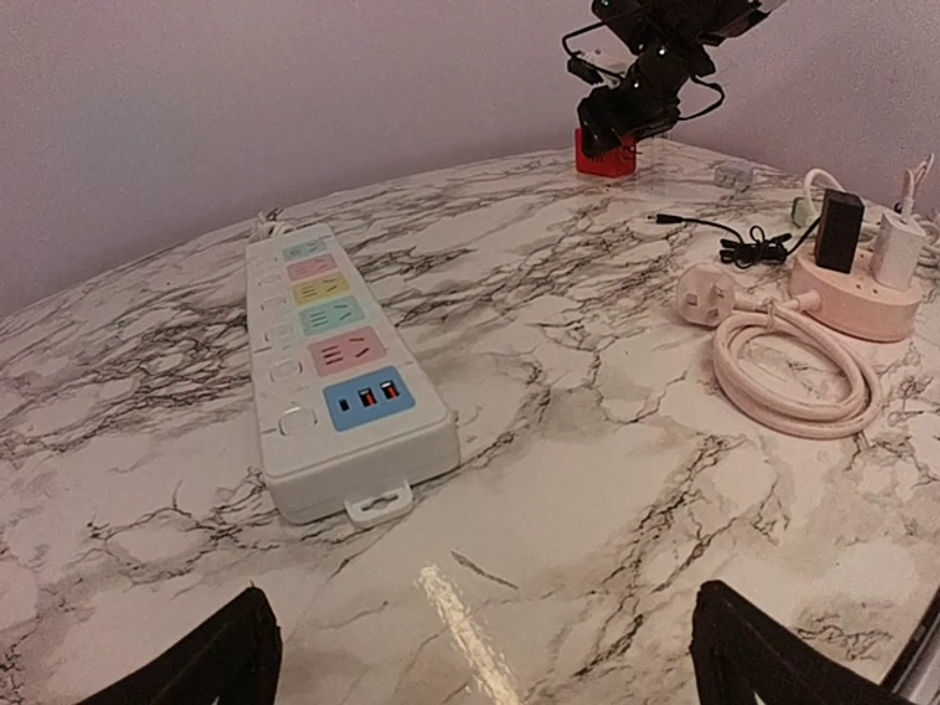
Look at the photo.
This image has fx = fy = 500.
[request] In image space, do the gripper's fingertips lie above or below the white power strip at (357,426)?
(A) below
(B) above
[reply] A
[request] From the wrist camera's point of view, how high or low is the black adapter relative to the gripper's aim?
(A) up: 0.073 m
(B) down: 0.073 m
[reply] A
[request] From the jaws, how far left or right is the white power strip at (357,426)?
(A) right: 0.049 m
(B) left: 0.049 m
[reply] B
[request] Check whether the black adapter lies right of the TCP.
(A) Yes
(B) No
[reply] A
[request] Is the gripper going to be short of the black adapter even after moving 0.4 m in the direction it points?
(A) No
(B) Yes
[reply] A
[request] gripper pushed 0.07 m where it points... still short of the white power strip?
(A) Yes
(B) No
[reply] A
